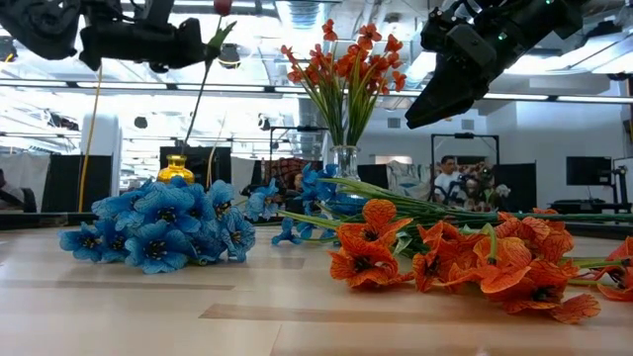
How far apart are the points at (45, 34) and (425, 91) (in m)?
0.492
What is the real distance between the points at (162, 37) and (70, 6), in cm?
12.1
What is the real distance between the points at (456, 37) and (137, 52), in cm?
46.2
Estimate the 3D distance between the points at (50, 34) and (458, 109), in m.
0.547
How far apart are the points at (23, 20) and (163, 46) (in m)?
0.170
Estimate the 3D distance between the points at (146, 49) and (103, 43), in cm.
5.9
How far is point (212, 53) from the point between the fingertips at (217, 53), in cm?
1.8
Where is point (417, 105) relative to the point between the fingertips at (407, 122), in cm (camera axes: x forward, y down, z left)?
-3.6, -1.4, -0.2
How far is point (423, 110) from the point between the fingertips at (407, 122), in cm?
4.0
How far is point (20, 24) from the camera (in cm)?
40.7
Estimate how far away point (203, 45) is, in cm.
50.6
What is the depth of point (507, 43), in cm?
36.8
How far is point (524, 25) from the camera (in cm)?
36.3
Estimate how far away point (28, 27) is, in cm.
41.2
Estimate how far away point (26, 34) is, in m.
0.419
